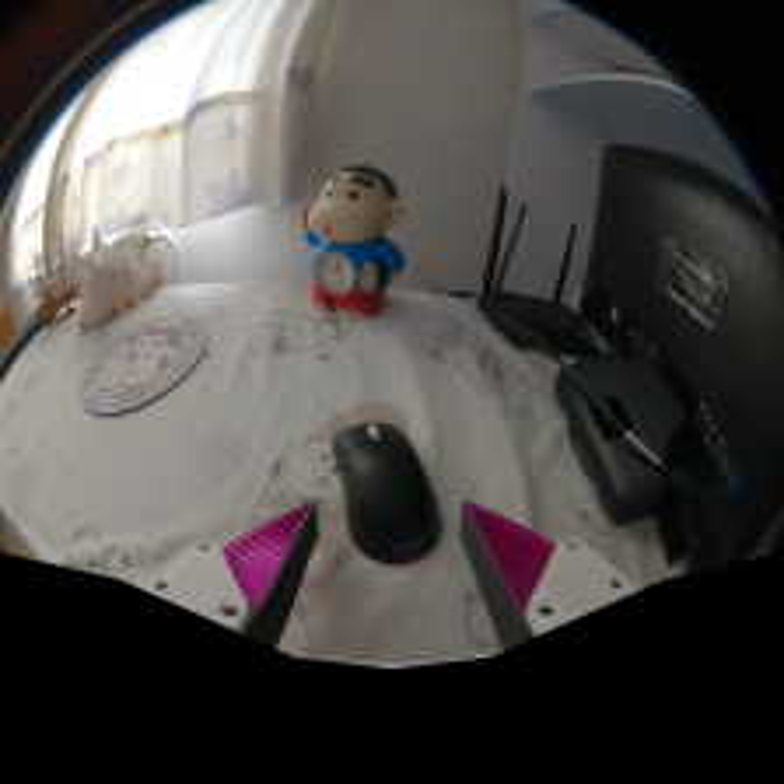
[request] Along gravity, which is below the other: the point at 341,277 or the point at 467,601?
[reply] The point at 467,601.
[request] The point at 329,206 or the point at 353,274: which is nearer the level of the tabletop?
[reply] The point at 353,274.
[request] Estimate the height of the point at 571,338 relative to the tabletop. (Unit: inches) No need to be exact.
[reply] 1 in.
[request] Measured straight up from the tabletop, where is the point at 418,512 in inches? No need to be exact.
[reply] 1 in.
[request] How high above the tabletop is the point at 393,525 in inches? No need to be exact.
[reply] 1 in.
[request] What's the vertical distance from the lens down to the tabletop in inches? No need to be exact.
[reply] 9 in.
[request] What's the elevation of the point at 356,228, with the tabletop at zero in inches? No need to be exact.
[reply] 5 in.
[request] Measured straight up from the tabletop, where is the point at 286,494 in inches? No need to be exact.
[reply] 0 in.
